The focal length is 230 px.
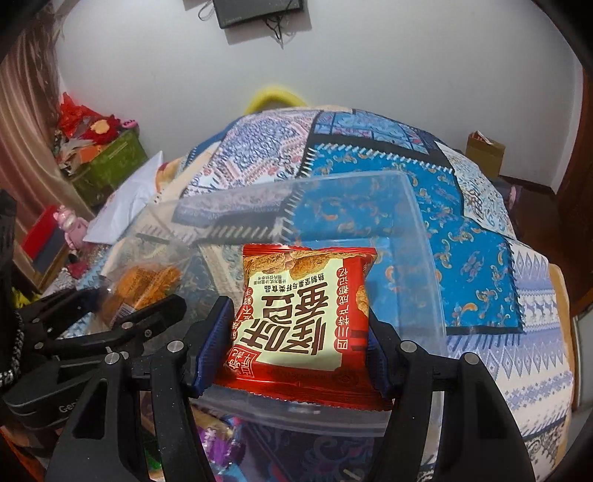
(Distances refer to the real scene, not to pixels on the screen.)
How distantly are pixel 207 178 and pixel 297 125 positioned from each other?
0.167m

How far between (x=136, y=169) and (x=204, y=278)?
148.3 centimetres

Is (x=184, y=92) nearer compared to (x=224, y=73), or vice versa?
(x=224, y=73)

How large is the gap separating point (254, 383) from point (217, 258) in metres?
0.178

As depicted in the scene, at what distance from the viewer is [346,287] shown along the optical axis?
100mm

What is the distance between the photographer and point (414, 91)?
2.678ft

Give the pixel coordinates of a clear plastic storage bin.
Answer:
(383,213)

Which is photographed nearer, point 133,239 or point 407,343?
point 407,343

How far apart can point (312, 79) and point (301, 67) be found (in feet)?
0.279

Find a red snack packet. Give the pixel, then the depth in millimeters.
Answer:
[300,315], 96 millimeters

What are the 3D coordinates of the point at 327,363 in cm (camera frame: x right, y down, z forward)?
(1.4, 4.3, 7.7)

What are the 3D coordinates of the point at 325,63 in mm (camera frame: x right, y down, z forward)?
(166, -858, 816)

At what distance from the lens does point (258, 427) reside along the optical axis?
0.414ft

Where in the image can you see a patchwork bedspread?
(463, 237)

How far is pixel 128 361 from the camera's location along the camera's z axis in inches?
2.39

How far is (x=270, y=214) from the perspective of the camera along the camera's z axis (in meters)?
0.250

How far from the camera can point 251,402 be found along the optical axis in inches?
5.50

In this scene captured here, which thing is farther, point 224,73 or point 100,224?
point 224,73

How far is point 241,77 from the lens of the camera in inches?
36.23

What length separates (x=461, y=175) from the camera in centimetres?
26.2
